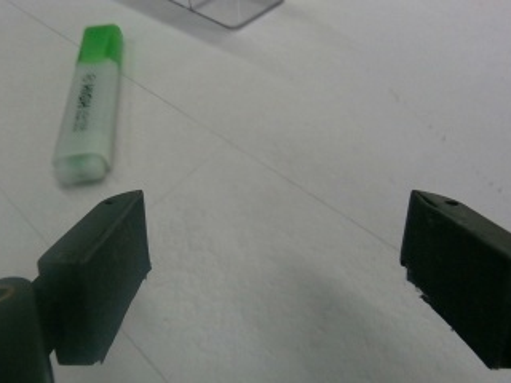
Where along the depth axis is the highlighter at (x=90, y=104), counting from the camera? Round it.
Maybe 18 centimetres.
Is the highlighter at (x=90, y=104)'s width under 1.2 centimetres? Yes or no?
no
